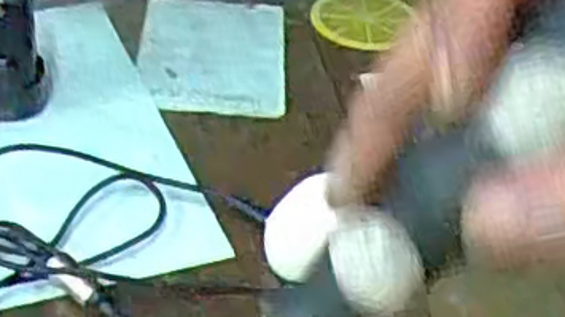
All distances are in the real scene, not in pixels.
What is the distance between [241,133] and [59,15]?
18.6 centimetres

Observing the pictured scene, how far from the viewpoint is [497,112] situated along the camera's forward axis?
8.16 inches

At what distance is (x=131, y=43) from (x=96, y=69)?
0.046 meters

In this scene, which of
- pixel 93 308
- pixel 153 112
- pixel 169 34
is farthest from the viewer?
pixel 169 34

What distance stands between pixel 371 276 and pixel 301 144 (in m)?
0.460

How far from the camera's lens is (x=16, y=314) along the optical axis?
52.3 centimetres

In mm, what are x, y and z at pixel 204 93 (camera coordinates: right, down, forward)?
(-54, -45, 691)

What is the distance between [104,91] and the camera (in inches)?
27.07

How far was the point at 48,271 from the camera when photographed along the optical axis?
528 millimetres

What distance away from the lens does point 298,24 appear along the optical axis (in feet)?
2.489

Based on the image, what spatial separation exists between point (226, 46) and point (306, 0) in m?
0.122

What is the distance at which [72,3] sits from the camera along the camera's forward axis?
787mm

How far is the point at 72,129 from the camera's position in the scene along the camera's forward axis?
2.135ft

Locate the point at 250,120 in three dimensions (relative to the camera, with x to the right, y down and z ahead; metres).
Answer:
(-0.022, -0.026, 0.682)

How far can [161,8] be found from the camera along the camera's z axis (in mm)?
789

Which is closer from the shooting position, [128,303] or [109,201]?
[128,303]

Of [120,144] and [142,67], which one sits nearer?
[120,144]

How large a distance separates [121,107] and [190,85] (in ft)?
0.172

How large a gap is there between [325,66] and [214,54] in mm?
83

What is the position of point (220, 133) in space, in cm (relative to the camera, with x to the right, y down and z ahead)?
(-4.2, -1.7, 67.9)

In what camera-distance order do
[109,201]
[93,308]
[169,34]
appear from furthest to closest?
[169,34]
[109,201]
[93,308]

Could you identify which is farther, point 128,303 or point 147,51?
point 147,51

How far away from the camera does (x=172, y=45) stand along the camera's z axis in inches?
29.20
